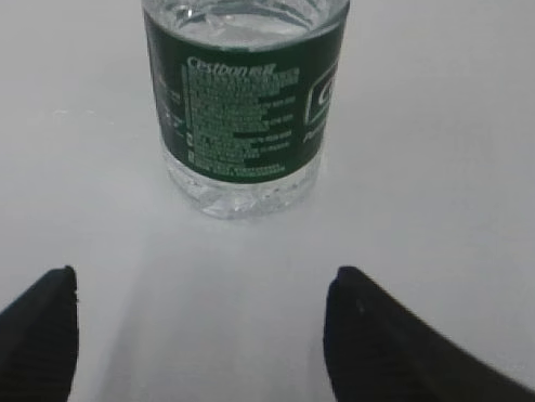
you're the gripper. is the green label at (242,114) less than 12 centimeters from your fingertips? Yep.
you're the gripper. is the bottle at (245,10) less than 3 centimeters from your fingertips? Nope.
